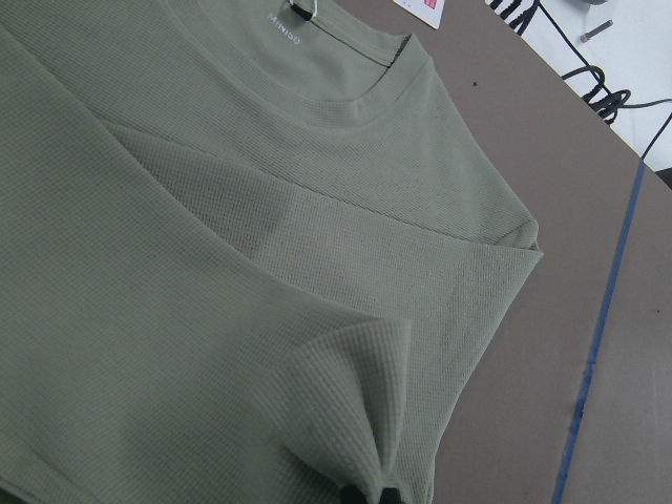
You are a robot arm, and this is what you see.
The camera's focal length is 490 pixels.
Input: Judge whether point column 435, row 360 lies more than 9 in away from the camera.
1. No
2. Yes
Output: 2. Yes
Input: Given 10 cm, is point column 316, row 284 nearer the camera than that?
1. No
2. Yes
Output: 1. No
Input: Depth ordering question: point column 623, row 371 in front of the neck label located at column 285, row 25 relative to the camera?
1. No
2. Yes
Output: 1. No
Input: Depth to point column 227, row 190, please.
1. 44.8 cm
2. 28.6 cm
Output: 2. 28.6 cm
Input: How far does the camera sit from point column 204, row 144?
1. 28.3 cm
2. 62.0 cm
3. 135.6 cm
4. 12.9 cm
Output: 1. 28.3 cm
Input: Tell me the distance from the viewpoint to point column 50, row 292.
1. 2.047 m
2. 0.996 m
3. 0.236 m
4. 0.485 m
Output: 3. 0.236 m
